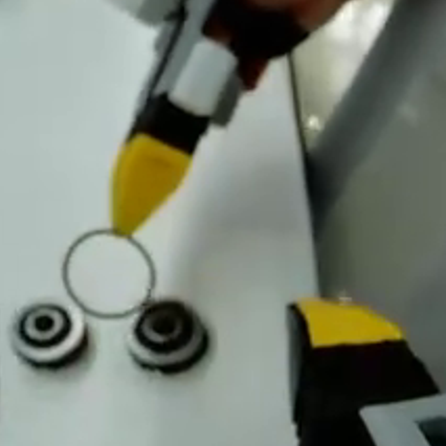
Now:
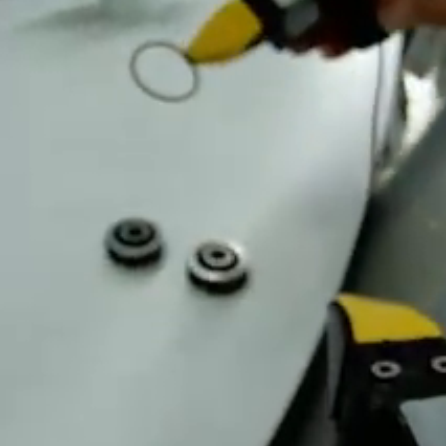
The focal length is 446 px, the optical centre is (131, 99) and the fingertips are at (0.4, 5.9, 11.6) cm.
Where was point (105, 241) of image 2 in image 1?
[13, 345]
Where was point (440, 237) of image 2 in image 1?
[404, 212]
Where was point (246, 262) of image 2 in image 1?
[200, 324]
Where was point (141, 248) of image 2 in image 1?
[60, 345]
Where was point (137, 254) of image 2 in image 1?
[58, 354]
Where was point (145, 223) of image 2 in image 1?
[52, 307]
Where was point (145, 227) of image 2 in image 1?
[55, 313]
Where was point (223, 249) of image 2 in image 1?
[166, 315]
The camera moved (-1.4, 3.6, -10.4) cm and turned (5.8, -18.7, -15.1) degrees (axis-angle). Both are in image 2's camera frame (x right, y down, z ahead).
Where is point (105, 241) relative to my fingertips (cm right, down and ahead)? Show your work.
In image 1: (13, 345)
Lens distortion: too large to triangulate
Depth ≈ 30.8 cm
Right of the camera ≈ -1.8 cm
Down from the camera ≈ 10.2 cm
Offset = (right, down, depth) - fingertips = (-1.8, 10.2, 30.8) - (0.4, 5.9, 11.6) = (-2.2, 4.3, 19.2) cm
Would closing now pinch that exact spot? no
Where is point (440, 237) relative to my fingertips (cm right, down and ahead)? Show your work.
In image 1: (404, 212)
Lens distortion: too large to triangulate
Depth ≈ 25.5 cm
Right of the camera ≈ 22.4 cm
Down from the camera ≈ 10.0 cm
Offset = (right, down, depth) - fingertips = (22.4, 10.0, 25.5) - (0.4, 5.9, 11.6) = (22.0, 4.1, 13.9) cm
Would closing now pinch that exact spot? no
